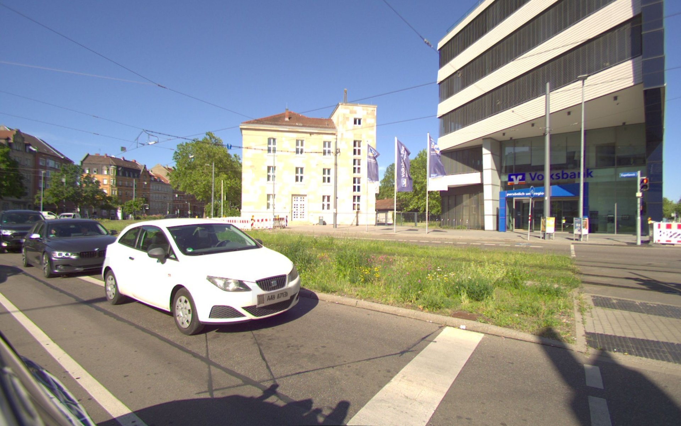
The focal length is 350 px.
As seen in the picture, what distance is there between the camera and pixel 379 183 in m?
28.0

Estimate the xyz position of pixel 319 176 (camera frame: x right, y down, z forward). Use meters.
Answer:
(-2.08, -4.52, 46.56)

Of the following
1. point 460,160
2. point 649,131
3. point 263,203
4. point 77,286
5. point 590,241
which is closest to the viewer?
point 77,286

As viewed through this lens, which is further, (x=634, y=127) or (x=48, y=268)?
(x=634, y=127)

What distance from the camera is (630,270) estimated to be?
29.1 feet

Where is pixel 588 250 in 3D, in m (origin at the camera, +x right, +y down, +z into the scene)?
(10.80, 1.59, 15.11)

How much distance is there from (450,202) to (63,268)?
38552mm

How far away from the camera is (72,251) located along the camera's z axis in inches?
334

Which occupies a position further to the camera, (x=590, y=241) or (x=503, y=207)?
(x=503, y=207)

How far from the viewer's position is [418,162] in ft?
240

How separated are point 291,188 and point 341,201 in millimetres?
6637

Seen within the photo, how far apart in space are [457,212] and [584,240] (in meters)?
20.5

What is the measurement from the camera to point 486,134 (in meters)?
30.7

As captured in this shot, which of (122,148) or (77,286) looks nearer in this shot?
(77,286)

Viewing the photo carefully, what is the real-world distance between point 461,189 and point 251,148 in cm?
2580

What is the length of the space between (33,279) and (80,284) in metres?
1.88

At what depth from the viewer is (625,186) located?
3080 centimetres

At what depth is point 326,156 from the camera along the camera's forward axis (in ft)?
154

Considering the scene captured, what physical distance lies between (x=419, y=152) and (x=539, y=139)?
139 ft

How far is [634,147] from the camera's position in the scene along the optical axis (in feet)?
88.5

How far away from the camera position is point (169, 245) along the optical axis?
492cm

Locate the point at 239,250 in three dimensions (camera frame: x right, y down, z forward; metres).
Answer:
(-1.37, 0.54, 5.06)

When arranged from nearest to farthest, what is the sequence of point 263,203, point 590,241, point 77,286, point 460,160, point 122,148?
1. point 77,286
2. point 590,241
3. point 122,148
4. point 460,160
5. point 263,203
